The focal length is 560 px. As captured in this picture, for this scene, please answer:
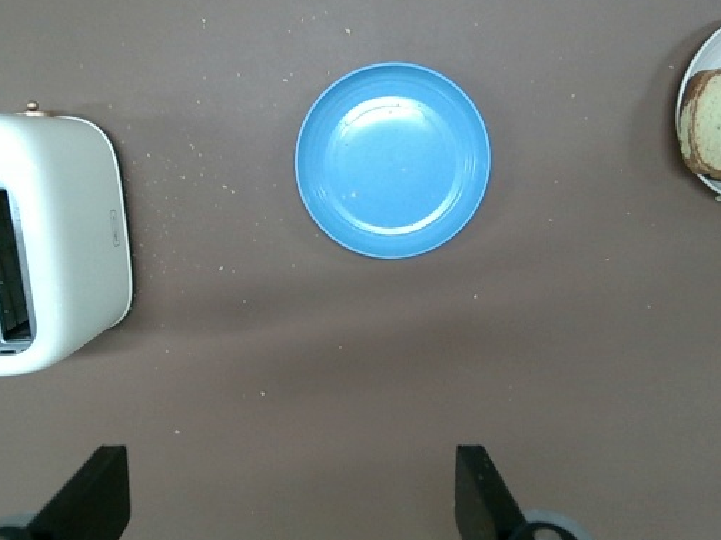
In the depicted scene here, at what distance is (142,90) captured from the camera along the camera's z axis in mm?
563

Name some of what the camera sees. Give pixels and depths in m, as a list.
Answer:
- blue plate (392, 157): 0.580 m
- toaster (10, 243): 0.465 m

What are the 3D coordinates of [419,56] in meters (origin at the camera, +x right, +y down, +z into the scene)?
(0.061, -0.220, 0.566)

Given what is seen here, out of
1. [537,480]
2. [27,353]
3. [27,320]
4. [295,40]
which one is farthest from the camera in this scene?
[537,480]

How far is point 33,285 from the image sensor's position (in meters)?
0.440

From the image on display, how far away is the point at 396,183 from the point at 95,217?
302 mm

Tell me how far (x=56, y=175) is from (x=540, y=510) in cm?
64.2

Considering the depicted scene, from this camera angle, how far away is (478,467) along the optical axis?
0.448ft

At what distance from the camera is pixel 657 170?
60.0cm

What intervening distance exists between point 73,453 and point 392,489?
38.6 cm

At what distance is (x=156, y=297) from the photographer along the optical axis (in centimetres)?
61.4

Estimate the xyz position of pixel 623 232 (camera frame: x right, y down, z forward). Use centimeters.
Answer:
(28.4, -4.2, 61.4)

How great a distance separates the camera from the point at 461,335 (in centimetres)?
63.4

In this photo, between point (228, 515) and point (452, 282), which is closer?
point (452, 282)

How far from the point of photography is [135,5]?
1.784 ft

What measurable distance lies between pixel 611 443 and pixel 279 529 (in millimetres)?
408

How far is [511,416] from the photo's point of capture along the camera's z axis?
65.8cm

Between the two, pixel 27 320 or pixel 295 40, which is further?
pixel 295 40
